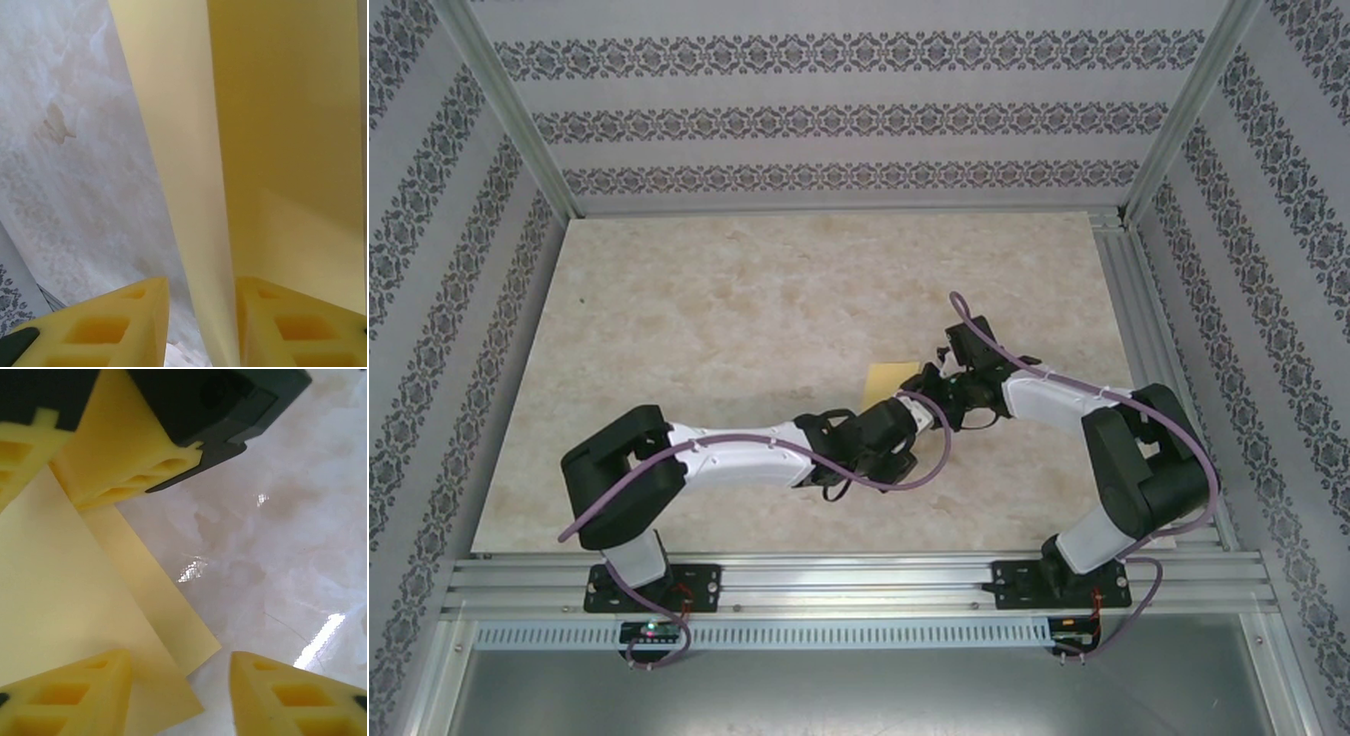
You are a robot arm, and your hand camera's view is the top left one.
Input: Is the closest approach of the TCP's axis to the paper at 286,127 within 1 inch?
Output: No
